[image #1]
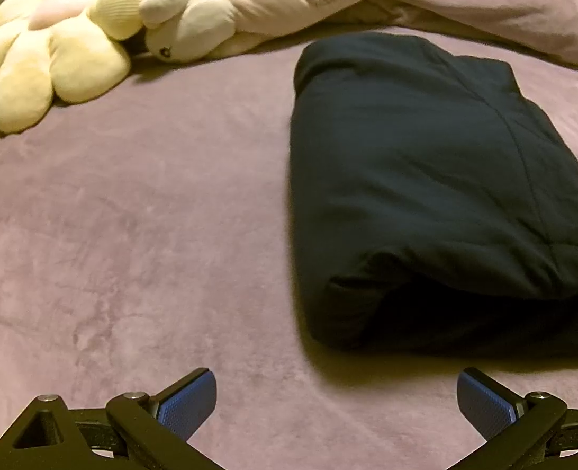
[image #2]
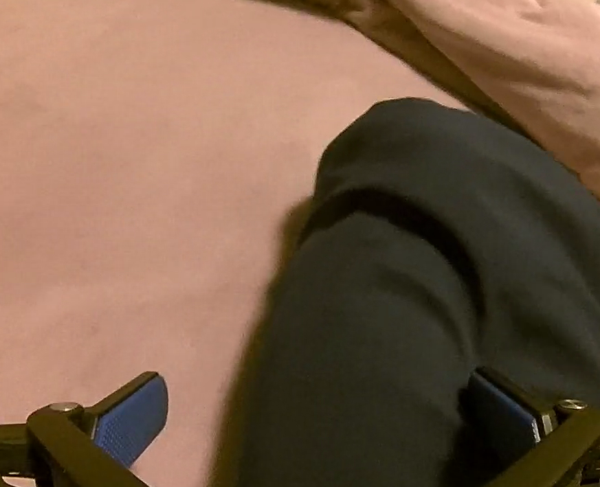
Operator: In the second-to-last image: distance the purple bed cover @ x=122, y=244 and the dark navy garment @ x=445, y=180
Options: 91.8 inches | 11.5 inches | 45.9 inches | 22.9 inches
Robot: 11.5 inches
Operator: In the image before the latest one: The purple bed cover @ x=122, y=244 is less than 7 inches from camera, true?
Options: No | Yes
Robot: No
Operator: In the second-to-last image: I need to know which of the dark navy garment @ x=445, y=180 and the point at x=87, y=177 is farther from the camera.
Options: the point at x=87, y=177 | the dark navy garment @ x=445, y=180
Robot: the point at x=87, y=177
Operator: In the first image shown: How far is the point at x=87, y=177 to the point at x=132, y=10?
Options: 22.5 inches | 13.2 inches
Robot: 13.2 inches
